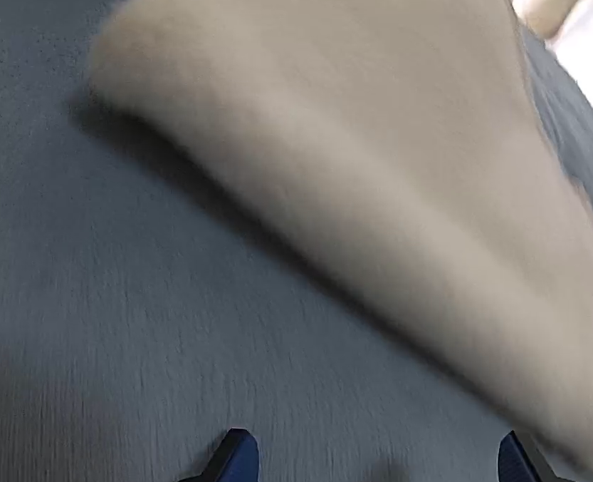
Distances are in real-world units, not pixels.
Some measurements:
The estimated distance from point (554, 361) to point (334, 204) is 13.5 centimetres.
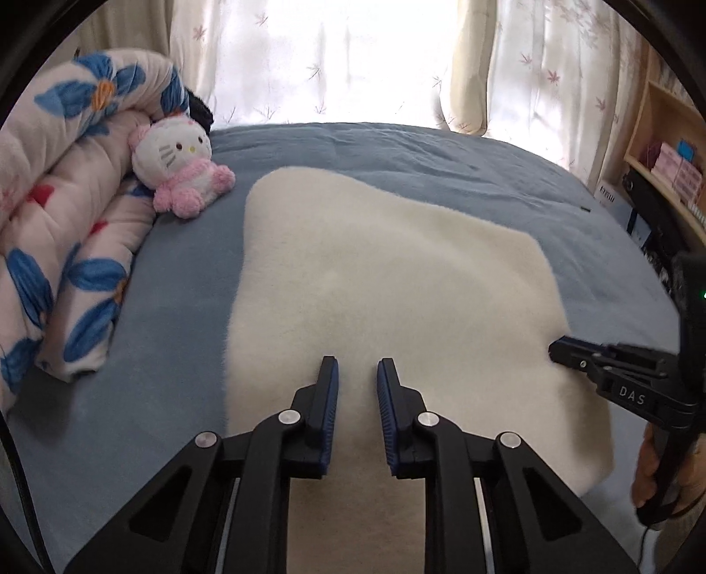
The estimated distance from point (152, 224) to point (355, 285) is 45.5 centimetres.
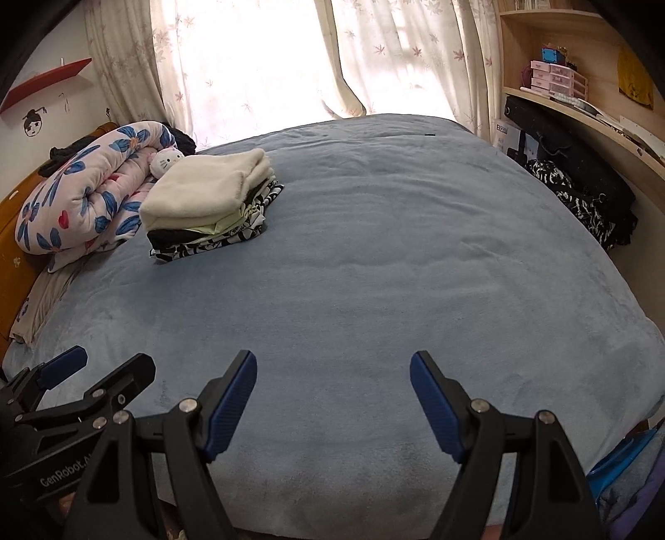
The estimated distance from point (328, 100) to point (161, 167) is 88.1 centimetres.
